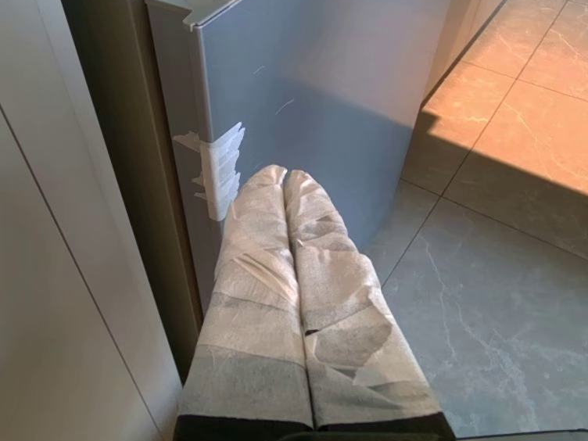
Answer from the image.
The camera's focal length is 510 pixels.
What's the camera's distance to the point at <488, 242>? Roughly is fine. Answer in a sentence.
I'd say 4 feet.
how far away is the point at <475, 109> from the camera in this shot
Roughly is fine. Tell me briefly.
Close to 5 feet.
Which is the more faraway one, the point at <7, 367> or the point at <586, 159>? Answer in a sentence.
That's the point at <586, 159>.
At what distance from the camera does the point at <547, 90> appear? Roughly is fine. Tell me briefly.
5 feet.
i need the depth for the point at <449, 328>
Roughly is fine. Answer in a sentence.
I'd say 4 feet.
